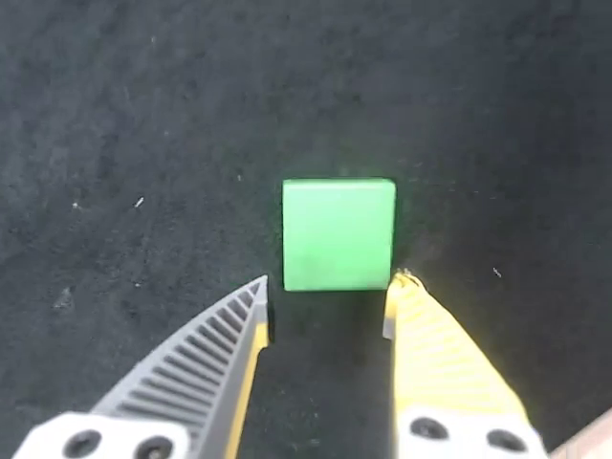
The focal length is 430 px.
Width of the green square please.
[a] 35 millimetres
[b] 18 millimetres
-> [a] 35 millimetres
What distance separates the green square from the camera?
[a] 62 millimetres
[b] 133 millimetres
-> [b] 133 millimetres
